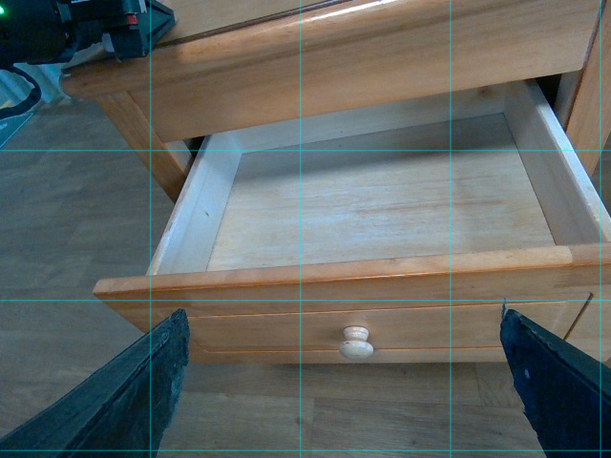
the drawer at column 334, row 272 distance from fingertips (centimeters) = 13.9
